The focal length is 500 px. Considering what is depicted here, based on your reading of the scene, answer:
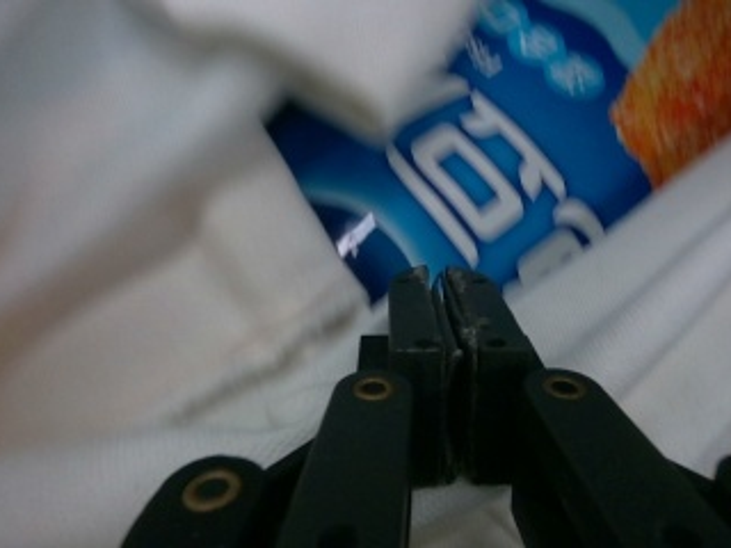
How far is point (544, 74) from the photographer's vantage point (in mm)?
138

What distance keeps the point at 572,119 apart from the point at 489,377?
0.307 ft

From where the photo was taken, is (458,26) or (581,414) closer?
(581,414)

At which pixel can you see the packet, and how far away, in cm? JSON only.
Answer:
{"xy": [505, 172], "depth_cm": 13.2}

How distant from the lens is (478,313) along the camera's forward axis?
0.09 meters

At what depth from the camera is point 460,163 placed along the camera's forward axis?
13.3 centimetres

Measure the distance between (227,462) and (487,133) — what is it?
10.9 cm

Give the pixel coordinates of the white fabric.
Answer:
[256, 343]

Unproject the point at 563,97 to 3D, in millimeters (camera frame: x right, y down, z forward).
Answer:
(56, -50, 137)

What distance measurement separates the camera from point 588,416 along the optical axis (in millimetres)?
61

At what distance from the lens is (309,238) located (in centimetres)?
13.0

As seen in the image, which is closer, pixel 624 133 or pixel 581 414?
pixel 581 414

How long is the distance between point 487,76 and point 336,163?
5.0 cm

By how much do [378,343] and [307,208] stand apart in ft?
0.18

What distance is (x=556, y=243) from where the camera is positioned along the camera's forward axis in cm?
12.9

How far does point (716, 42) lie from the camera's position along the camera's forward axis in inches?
5.50

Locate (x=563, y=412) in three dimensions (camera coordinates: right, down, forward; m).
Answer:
(0.025, 0.018, 0.062)

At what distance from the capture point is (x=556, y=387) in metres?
0.07

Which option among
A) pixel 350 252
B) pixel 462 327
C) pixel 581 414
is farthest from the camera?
pixel 350 252
